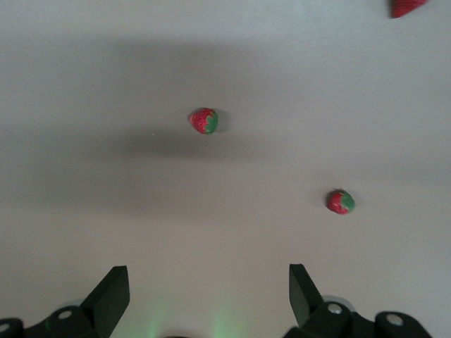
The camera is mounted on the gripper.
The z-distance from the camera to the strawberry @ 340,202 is 37.7 centimetres.
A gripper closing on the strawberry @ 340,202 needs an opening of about 3.7 centimetres.
